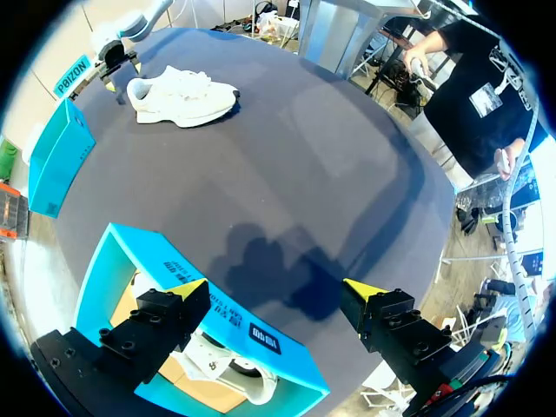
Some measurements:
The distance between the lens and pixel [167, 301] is 6.3 centimetres.
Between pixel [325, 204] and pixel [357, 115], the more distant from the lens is pixel [357, 115].
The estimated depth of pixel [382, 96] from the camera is 149.8 centimetres.
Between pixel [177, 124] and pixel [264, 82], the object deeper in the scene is pixel [264, 82].
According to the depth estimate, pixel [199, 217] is 31.9 centimetres from the camera.
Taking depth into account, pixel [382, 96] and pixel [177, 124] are 213.0 centimetres apart.
